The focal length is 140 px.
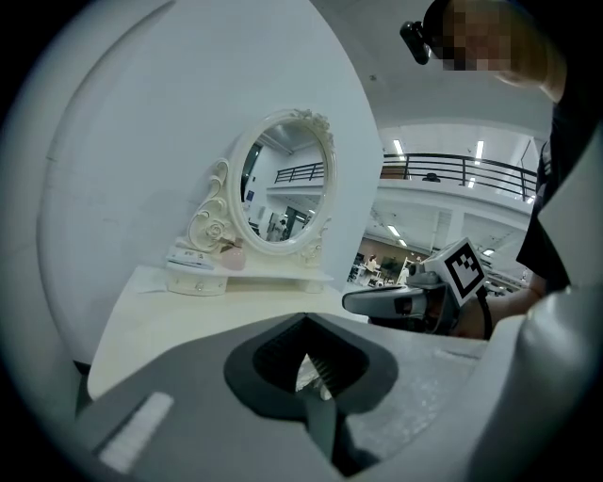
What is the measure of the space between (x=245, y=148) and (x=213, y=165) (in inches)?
5.05

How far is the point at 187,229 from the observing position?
15.74 inches

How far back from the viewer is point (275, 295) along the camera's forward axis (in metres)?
0.57

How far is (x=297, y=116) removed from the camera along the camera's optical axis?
0.50 meters

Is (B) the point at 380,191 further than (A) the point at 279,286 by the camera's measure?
Yes

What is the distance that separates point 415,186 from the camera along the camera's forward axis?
8.580 feet

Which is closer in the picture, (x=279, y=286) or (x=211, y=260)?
(x=211, y=260)

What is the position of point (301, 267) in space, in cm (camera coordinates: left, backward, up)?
(0.2, -79.4, -15.6)

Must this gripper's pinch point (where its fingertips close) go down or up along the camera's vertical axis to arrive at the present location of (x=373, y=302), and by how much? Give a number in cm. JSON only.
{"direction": "down", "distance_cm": 3.0}

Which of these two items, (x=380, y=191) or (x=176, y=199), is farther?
(x=380, y=191)

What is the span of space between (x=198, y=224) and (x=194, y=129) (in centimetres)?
34.5

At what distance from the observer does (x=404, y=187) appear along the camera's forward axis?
283.2cm

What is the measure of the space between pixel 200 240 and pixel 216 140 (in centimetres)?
36.3

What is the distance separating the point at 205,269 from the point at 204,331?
168 millimetres

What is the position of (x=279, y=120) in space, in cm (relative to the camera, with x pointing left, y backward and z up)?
(9.3, -47.2, 48.6)

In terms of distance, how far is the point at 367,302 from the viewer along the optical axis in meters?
0.17

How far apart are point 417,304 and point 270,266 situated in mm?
577

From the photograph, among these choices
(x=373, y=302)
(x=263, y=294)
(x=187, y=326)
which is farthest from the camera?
(x=263, y=294)

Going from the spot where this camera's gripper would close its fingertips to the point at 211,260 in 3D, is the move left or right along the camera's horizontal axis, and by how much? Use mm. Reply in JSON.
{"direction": "left", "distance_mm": 304}

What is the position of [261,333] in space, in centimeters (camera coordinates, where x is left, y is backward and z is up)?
(2.3, -7.0, -5.2)

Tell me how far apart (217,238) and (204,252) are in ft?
0.23

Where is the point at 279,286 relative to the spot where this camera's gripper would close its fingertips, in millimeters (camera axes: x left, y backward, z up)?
(120, -559, -173)

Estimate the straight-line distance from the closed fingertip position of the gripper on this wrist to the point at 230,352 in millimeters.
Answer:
74

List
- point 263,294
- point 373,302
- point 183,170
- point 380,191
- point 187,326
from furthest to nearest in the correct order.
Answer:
point 380,191
point 263,294
point 183,170
point 187,326
point 373,302

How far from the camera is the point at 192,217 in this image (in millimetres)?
400

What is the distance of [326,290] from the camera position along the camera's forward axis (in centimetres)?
85.7

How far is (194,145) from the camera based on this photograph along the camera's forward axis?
0.37 meters
